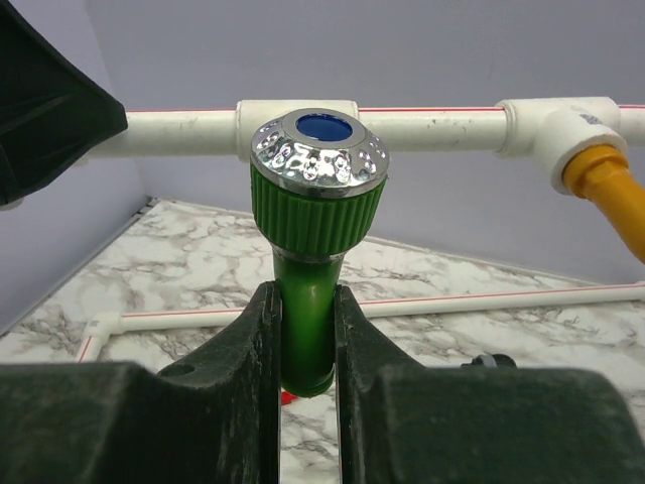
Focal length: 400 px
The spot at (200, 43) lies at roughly 63.9 cm from the camera.
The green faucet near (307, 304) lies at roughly 12.5 cm from the camera.
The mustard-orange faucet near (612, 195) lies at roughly 18.0 cm from the camera.
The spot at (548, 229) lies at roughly 65.8 cm from the camera.
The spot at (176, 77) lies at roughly 69.0 cm from the camera.
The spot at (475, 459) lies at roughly 2.9 cm from the camera.
